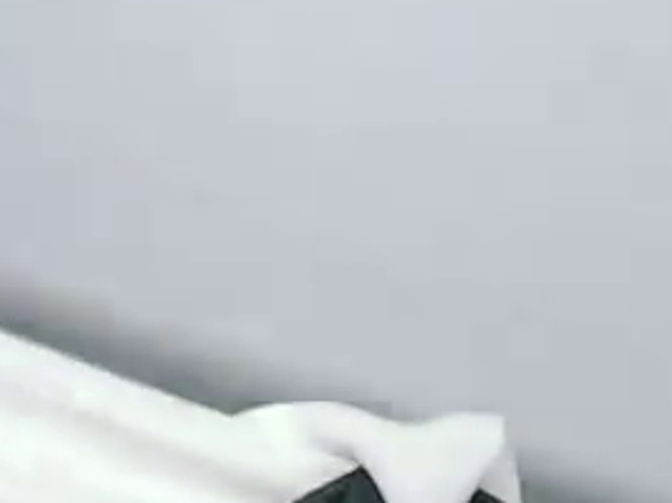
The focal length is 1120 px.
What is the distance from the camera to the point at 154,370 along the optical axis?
19.74 inches

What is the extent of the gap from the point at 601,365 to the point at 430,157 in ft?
0.415

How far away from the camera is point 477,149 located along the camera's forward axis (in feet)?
1.364

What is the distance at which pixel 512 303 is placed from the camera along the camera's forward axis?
1.520ft

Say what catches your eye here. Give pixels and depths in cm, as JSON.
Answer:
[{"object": "plain pale wall", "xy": [670, 26], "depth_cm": 36.2}]

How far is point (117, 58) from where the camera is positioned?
0.428 m

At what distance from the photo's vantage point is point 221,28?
1.343ft

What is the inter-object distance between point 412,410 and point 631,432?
0.102m

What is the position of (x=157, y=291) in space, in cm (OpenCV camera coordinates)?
(-7.7, 1.8, 50.3)

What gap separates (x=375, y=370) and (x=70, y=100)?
17.2 centimetres

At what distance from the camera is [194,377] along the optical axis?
0.507 metres

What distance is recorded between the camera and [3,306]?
0.503 meters

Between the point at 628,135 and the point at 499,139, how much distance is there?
0.155ft

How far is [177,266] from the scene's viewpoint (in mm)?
491

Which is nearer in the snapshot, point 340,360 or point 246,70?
point 246,70

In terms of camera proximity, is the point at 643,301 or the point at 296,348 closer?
the point at 643,301

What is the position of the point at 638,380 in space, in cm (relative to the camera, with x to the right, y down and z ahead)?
(13.2, 5.6, 47.5)
